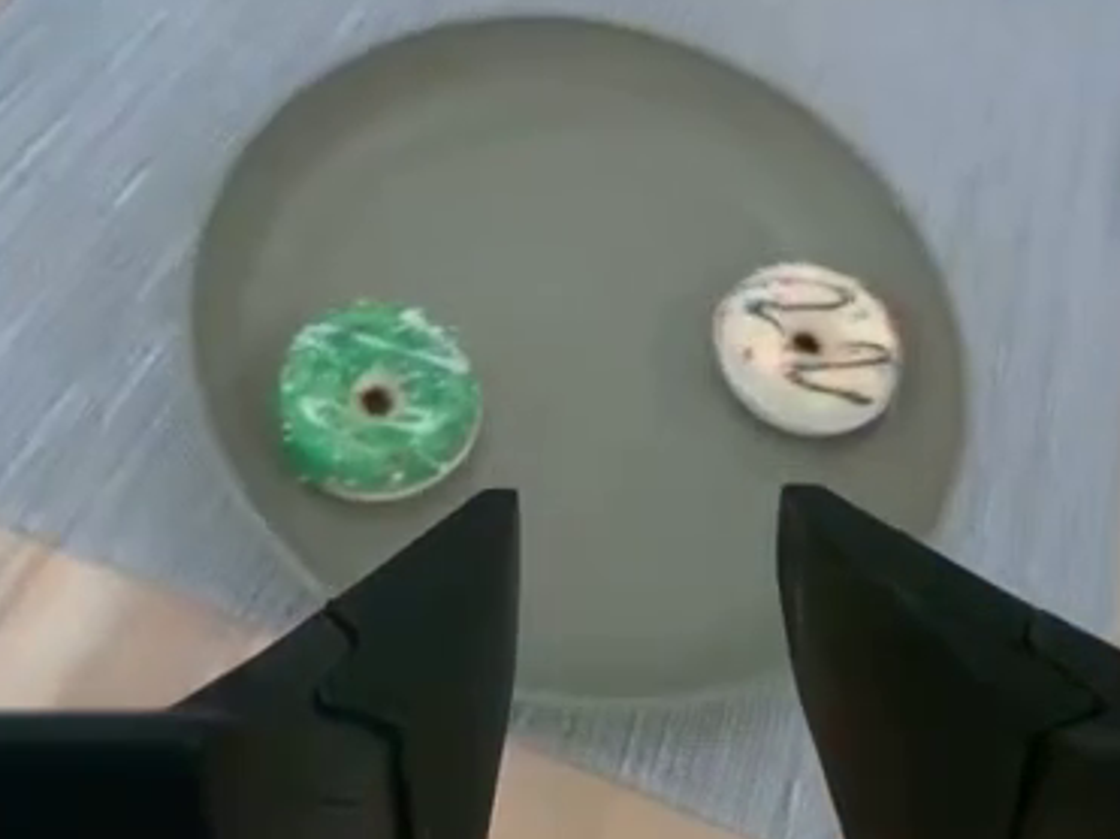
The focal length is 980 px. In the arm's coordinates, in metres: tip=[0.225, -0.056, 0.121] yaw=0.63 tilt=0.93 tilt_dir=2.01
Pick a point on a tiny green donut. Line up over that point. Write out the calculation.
Tiny green donut: at (375, 375)
Where the gripper would land: (473, 753)
Gap right in the picture ≈ -0.031 m
Gap up in the picture ≈ 0.078 m
Picture right, in the arm's axes = (cos(yaw), sin(yaw)) = (cos(0.63), sin(0.63)) = (0.808, 0.589)
Picture up, in the arm's axes = (-sin(yaw), cos(yaw)) = (-0.589, 0.808)
Move = gap right × picture right + gap up × picture up = -0.031 × (0.808, 0.589) + 0.078 × (-0.589, 0.808) = (-0.071, 0.045) m
Target = tip + move = (0.225, -0.056) + (-0.071, 0.045) = (0.154, -0.011) m
Length of the move = √((-0.071)² + 0.045²) = 0.084 m
Lined up already (within 0.02 m)? 0.084 ≥ 0.02, so no
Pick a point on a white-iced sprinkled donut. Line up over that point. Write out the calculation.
White-iced sprinkled donut: at (807, 336)
Where the gripper would land: (473, 753)
Gap right in the picture ≈ 0.079 m
Gap up in the picture ≈ 0.103 m
Picture right, in the arm's axes = (cos(yaw), sin(yaw)) = (cos(0.63), sin(0.63)) = (0.808, 0.589)
Picture up, in the arm's axes = (-sin(yaw), cos(yaw)) = (-0.589, 0.808)
Move = gap right × picture right + gap up × picture up = 0.079 × (0.808, 0.589) + 0.103 × (-0.589, 0.808) = (0.003, 0.130) m
Target = tip + move = (0.225, -0.056) + (0.003, 0.130) = (0.228, 0.074) m
Length of the move = √(0.003² + 0.130²) = 0.130 m
Lined up already (within 0.02 m)? 0.130 ≥ 0.02, so no
